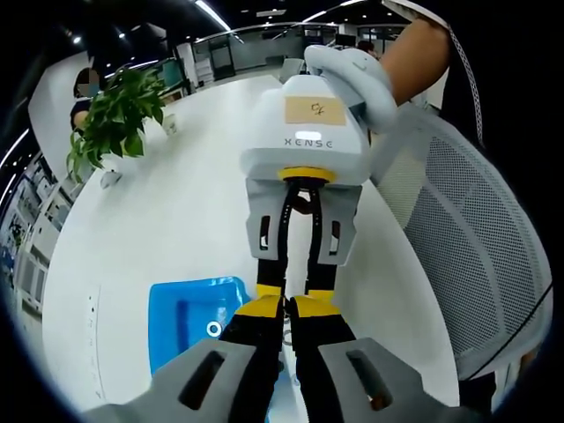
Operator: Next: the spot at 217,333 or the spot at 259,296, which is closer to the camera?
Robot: the spot at 259,296
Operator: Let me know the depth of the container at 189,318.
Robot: 19 cm
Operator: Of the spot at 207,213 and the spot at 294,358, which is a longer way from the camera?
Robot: the spot at 207,213
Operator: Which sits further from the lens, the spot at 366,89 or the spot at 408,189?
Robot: the spot at 408,189
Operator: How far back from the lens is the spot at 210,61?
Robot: 391 cm
